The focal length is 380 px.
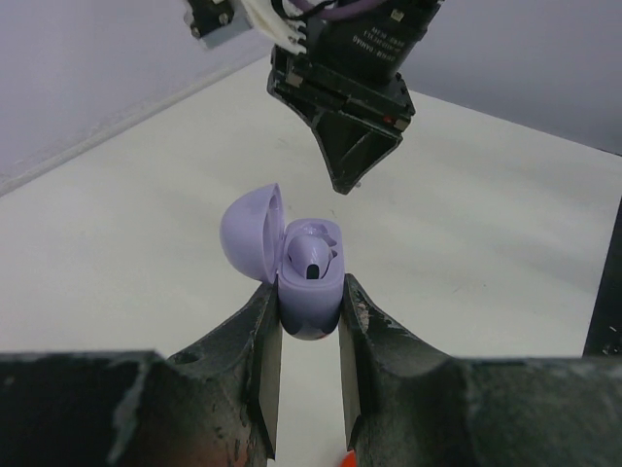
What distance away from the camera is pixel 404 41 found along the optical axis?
22.4 centimetres

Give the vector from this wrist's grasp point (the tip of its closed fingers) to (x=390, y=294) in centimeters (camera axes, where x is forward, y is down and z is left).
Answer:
(26.3, 4.8, -8.2)

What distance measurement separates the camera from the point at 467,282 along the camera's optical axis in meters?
0.422

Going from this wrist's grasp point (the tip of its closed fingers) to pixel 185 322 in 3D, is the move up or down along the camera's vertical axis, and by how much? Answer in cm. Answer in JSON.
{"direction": "down", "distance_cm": 7.3}

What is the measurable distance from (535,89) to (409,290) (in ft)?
1.599

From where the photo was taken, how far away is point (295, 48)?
0.223 meters

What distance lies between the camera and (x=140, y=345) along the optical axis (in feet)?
1.213

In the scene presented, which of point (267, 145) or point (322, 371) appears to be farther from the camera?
point (267, 145)

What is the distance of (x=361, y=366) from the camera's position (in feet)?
0.261

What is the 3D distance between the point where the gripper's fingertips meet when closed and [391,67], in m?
0.160

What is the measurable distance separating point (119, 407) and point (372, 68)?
0.788 ft

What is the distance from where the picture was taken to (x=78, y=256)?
1.459 ft

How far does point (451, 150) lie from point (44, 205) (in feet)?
1.933

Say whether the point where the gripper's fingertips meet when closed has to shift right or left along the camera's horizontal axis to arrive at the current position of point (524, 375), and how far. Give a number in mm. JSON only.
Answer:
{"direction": "right", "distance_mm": 21}

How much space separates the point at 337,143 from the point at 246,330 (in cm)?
21.7

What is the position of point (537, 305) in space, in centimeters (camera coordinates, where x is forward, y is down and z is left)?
(40.3, 7.7, -23.7)

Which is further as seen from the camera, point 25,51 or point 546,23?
point 546,23

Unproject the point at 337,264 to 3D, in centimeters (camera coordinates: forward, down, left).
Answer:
(11.7, 1.0, -0.6)

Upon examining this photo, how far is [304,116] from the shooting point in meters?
0.258

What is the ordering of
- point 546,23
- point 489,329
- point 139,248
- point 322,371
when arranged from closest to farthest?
point 322,371, point 489,329, point 139,248, point 546,23

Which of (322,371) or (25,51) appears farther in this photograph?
(25,51)

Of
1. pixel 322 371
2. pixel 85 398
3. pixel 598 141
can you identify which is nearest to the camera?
pixel 85 398

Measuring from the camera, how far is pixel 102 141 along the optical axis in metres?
0.598

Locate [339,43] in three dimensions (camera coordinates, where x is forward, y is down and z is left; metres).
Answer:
(0.227, -0.114, -0.014)

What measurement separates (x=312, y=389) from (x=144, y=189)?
36.2 cm

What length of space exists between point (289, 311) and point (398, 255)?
13.87 inches

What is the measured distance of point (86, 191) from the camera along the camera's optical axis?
522 millimetres
